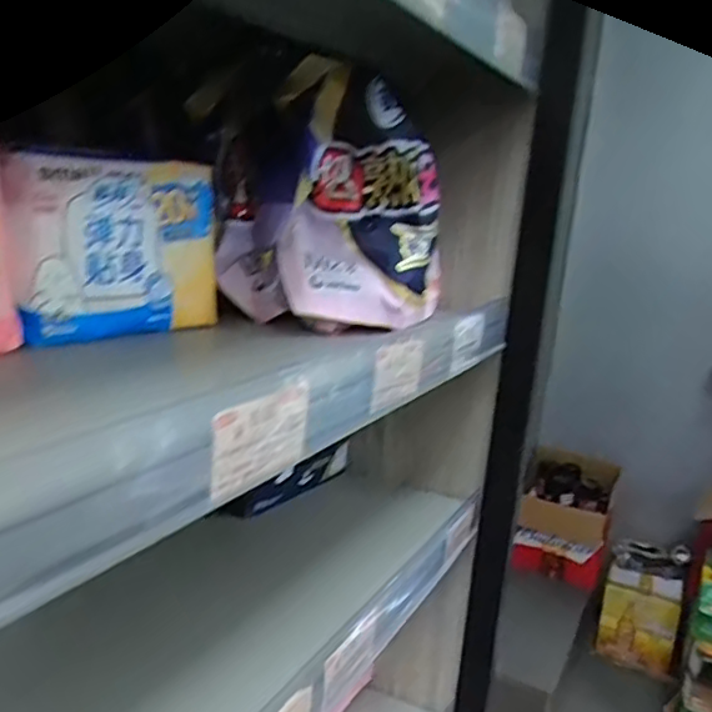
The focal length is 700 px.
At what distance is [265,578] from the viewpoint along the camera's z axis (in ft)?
2.050

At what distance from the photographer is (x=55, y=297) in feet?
1.098

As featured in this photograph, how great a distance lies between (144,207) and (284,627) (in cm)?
41.8

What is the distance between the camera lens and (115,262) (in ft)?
1.163

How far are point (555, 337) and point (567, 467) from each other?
472 mm

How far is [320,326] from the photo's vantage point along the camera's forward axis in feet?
1.336

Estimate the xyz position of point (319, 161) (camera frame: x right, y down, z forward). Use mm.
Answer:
(-21, -110, 393)

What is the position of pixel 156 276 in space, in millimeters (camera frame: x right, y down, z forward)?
(-108, -43, 376)

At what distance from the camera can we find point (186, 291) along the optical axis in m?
0.391

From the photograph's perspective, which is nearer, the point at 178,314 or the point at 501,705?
the point at 178,314

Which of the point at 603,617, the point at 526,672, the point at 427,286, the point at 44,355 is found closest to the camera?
the point at 44,355

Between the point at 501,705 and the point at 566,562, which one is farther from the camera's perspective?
the point at 566,562

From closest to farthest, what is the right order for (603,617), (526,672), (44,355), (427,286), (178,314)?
(44,355), (178,314), (427,286), (526,672), (603,617)

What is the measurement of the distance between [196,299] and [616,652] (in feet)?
7.306

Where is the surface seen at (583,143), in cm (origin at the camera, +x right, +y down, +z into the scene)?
(69.0, -64.5, 210.6)

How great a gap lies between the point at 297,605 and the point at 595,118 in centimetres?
178.4

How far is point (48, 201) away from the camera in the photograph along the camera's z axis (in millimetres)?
322

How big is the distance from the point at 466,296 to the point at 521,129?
12.4 centimetres

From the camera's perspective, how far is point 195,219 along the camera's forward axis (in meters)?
0.389

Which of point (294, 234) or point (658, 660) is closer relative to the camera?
point (294, 234)

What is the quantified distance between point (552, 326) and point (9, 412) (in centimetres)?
226.3

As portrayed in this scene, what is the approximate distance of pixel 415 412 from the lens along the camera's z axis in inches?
22.03

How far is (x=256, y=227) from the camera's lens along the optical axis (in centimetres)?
40.8
